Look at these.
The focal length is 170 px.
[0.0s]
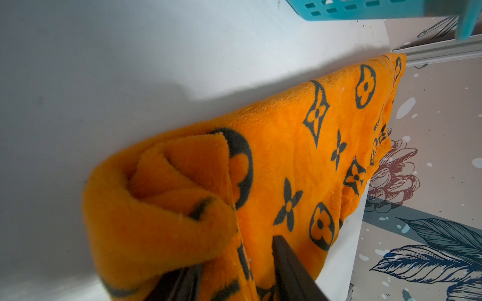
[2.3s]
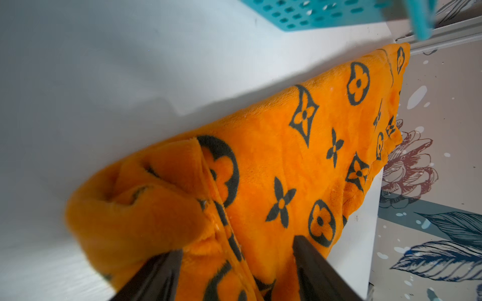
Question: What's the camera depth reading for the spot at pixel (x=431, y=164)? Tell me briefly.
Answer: About 18.8 inches.

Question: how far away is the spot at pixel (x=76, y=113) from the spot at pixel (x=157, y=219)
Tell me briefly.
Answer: About 2.7 inches.

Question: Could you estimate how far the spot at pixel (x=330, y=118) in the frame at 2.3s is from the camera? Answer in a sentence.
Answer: It's about 8.8 inches away.

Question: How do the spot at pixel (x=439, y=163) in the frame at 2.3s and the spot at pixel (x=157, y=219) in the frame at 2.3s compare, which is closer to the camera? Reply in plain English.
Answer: Should be the spot at pixel (x=157, y=219) in the frame at 2.3s.

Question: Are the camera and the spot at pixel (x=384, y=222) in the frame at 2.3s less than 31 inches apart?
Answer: yes

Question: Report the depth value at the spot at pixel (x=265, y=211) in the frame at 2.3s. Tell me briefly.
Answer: Somewhere near 6.5 inches.

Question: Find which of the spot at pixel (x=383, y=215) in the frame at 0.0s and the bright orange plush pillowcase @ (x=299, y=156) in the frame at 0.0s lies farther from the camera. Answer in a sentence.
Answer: The spot at pixel (x=383, y=215) in the frame at 0.0s lies farther out.

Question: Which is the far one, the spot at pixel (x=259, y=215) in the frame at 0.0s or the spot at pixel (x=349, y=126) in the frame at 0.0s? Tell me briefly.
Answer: The spot at pixel (x=349, y=126) in the frame at 0.0s.

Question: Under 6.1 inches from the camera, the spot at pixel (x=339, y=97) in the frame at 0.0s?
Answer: no

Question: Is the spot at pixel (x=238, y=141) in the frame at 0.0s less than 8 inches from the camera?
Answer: yes

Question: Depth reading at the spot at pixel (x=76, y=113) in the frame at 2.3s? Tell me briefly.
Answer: Looks like 3.4 inches.

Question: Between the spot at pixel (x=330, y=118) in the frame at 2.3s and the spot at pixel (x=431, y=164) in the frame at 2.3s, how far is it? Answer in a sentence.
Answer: That's roughly 19.8 inches.

